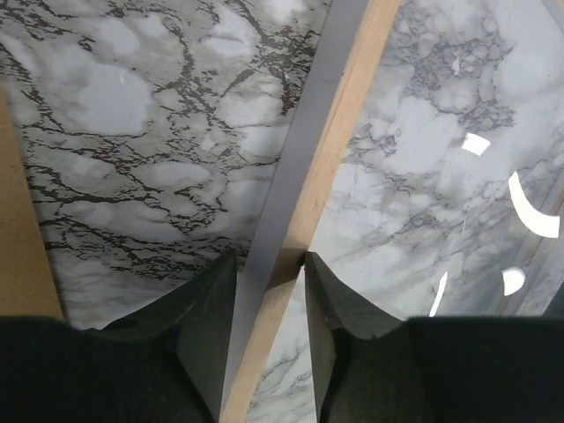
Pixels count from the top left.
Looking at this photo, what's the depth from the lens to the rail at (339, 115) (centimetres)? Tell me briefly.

Maybe 13.1 cm.

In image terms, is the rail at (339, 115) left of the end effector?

No

